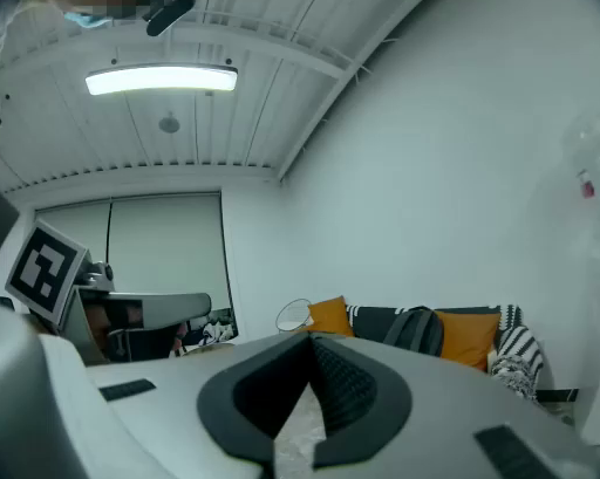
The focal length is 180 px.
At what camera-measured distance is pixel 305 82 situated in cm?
148.8

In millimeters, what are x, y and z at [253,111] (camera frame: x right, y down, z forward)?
(-539, -1456, 1753)

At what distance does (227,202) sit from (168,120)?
1400mm

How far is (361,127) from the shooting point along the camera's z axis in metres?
1.446

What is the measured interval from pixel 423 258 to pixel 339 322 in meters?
0.989

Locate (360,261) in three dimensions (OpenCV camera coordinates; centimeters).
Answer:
(55.6, 20.5, 156.8)

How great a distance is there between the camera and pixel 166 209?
228.9cm

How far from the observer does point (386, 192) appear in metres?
1.292

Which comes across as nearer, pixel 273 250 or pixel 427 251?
pixel 427 251

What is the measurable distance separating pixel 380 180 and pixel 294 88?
4.397 feet

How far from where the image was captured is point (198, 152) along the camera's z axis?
2158mm

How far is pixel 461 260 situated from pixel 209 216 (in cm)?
292.2

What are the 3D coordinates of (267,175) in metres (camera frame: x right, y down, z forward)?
(-0.541, -1.076, 2.851)

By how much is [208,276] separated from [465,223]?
2787 mm

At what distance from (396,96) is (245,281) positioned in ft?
8.543

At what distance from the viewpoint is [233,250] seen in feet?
7.809

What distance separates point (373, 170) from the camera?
1.387m

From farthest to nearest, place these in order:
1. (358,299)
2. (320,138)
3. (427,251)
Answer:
(320,138)
(358,299)
(427,251)

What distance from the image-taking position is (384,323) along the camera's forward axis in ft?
4.062

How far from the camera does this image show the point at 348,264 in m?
1.703

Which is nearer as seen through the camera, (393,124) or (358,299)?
(393,124)

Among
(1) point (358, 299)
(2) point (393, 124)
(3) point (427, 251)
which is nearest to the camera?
(3) point (427, 251)

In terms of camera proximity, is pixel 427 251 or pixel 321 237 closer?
pixel 427 251
